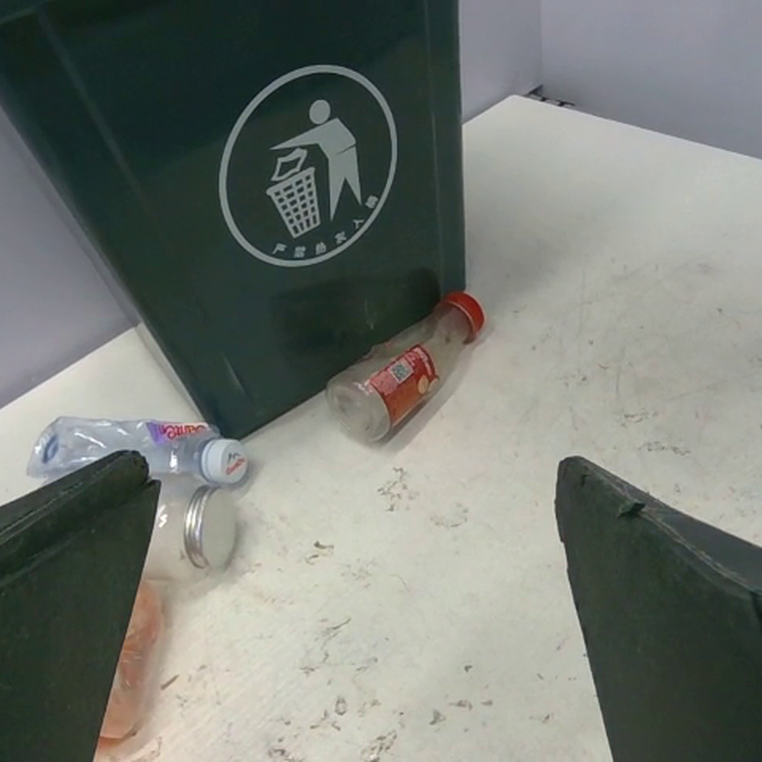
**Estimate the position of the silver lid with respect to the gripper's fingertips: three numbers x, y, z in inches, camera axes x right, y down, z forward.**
(-3.9, 2.4, 11.7)

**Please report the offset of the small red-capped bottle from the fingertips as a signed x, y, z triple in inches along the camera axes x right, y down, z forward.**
(0.5, -0.8, 13.3)

